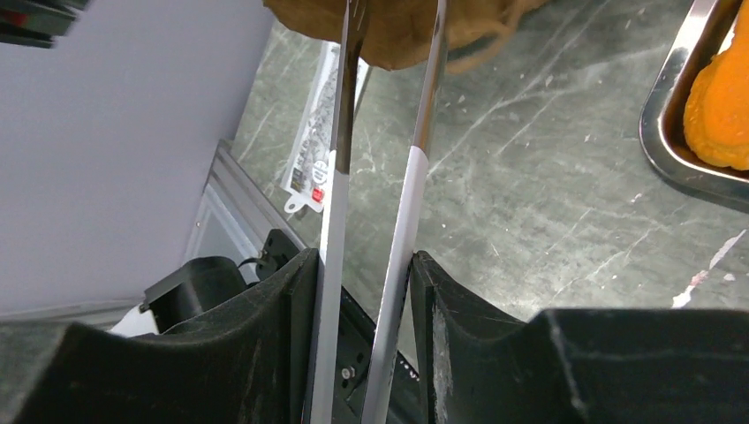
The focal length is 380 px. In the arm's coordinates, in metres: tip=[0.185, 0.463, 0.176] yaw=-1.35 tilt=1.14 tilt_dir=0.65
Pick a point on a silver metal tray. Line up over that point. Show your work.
Silver metal tray: at (706, 33)
Spot straight below the gripper: (366, 258)
Gap right in the picture ≈ 0.105 m
Gap up in the picture ≈ 0.117 m
Picture right, in the arm's axes = (cos(yaw), sin(yaw)) = (cos(-1.35), sin(-1.35)) = (0.219, -0.976)
Picture up, in the arm's axes = (-sin(yaw), cos(yaw)) = (0.976, 0.219)
Move = gap right × picture right + gap up × picture up = 0.105 × (0.219, -0.976) + 0.117 × (0.976, 0.219) = (0.137, -0.077) m
New position = tip + move = (0.185, 0.463) + (0.137, -0.077) = (0.322, 0.386) m
Distance to move = √(0.137² + (-0.077)²) = 0.157 m
Lined up already (within 0.02 m)? 0.157 ≥ 0.02, so no
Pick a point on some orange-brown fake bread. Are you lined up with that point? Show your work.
Orange-brown fake bread: at (716, 114)
Spot straight below the gripper: (366, 258)
Gap right in the picture ≈ 0.106 m
Gap up in the picture ≈ 0.069 m
Picture right, in the arm's axes = (cos(yaw), sin(yaw)) = (cos(-1.35), sin(-1.35)) = (0.219, -0.976)
Picture up, in the arm's axes = (-sin(yaw), cos(yaw)) = (0.976, 0.219)
Move = gap right × picture right + gap up × picture up = 0.106 × (0.219, -0.976) + 0.069 × (0.976, 0.219) = (0.091, -0.088) m
New position = tip + move = (0.185, 0.463) + (0.091, -0.088) = (0.276, 0.375) m
Distance to move = √(0.091² + (-0.088)²) = 0.127 m
Lined up (within 0.02 m)? 0.127 ≥ 0.02, so no
